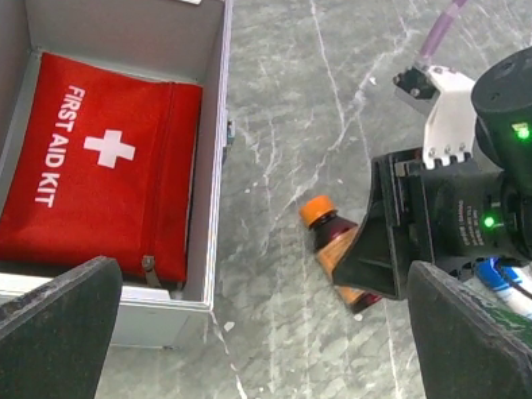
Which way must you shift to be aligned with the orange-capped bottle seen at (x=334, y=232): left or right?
Hmm, right.
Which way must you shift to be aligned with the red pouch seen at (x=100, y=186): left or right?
Hmm, left.
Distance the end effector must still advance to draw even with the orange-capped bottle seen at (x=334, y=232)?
I'd say 18.4 cm.
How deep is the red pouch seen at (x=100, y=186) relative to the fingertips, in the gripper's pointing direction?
17.5 cm more.
